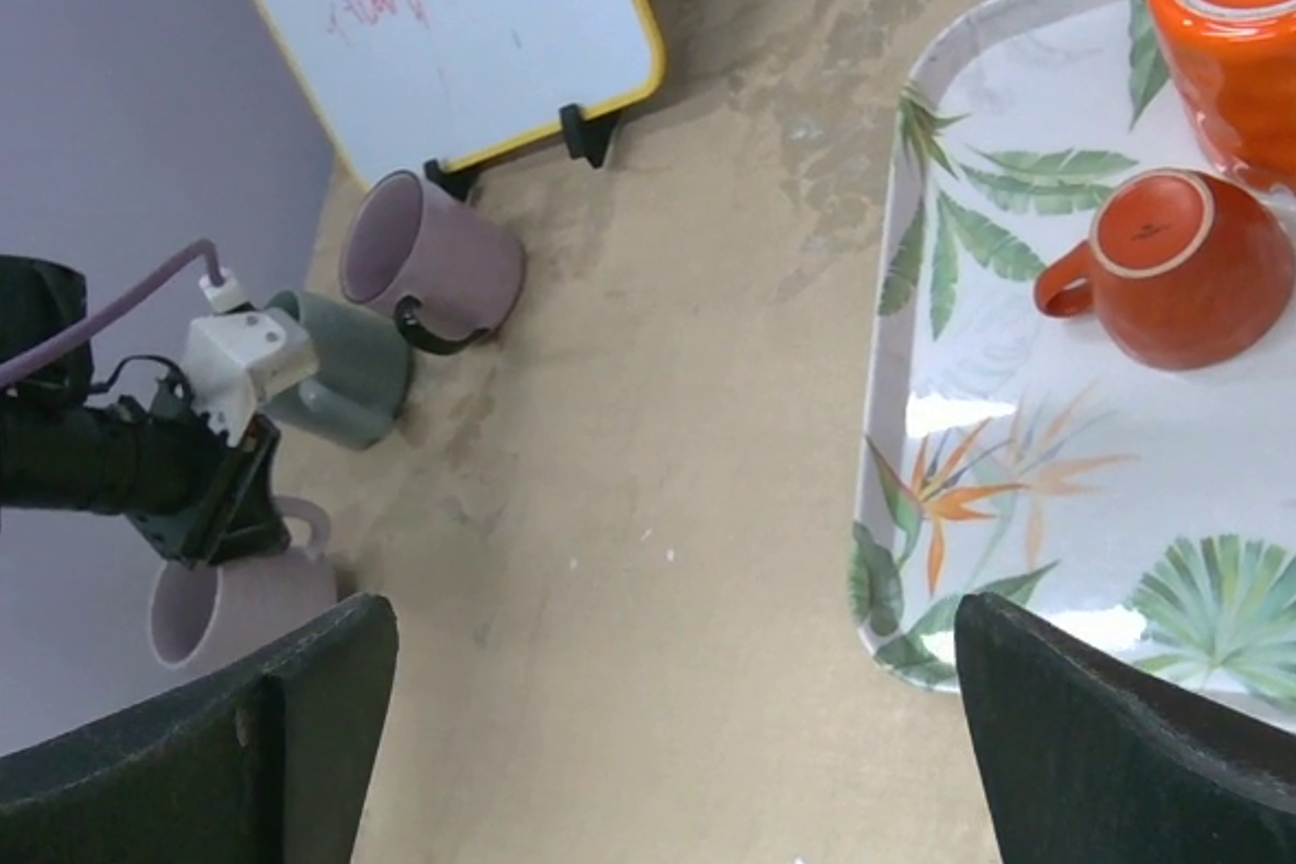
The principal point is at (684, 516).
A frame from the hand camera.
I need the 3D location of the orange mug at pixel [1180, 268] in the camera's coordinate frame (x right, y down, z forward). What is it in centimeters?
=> (15.8, -7.9, 30.1)
